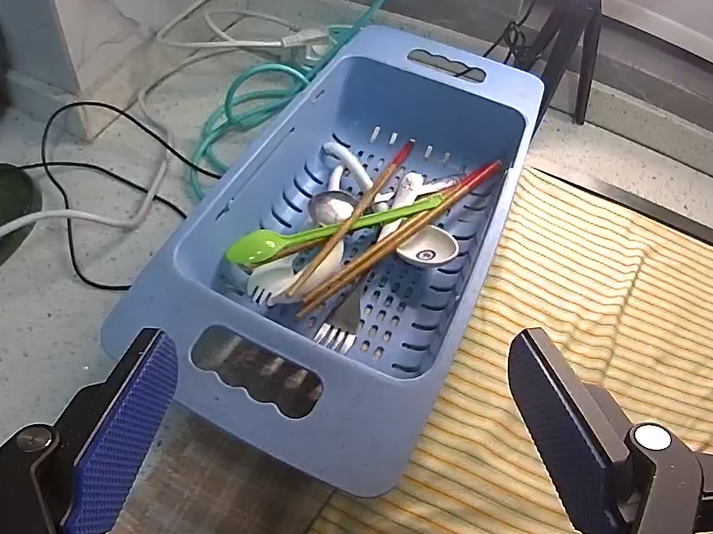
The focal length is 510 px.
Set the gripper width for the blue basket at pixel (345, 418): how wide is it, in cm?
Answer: About 17.8 centimeters.
